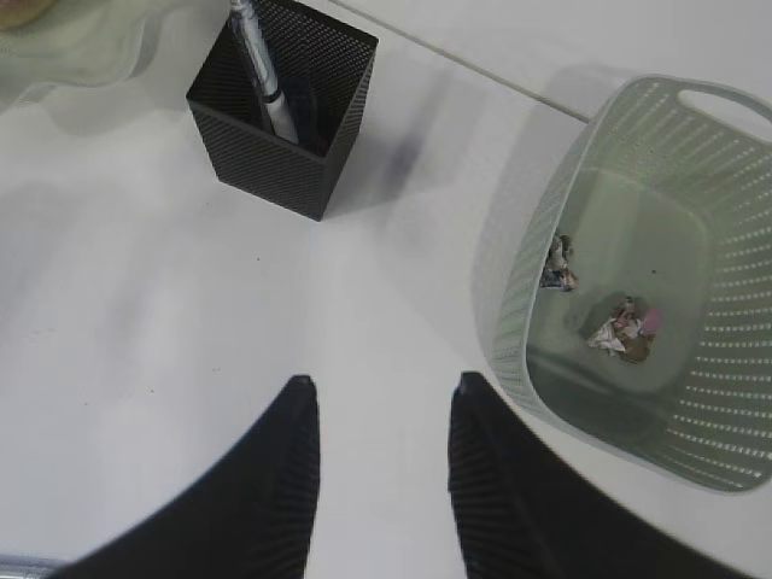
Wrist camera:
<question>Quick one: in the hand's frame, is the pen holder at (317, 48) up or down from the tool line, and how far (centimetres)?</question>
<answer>4.7 cm up</answer>
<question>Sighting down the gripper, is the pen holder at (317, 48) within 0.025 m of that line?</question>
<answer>no</answer>
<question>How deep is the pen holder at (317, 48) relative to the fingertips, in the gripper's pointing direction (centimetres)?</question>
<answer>about 24.5 cm</answer>
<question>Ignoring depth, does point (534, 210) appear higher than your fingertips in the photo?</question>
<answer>yes</answer>
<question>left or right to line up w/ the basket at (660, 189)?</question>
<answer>right</answer>
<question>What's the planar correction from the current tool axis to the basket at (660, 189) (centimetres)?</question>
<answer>20.0 cm right / 5.1 cm down</answer>
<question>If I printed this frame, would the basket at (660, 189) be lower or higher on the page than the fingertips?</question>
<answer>higher</answer>
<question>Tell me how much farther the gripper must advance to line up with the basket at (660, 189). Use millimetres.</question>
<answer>about 297 mm</answer>
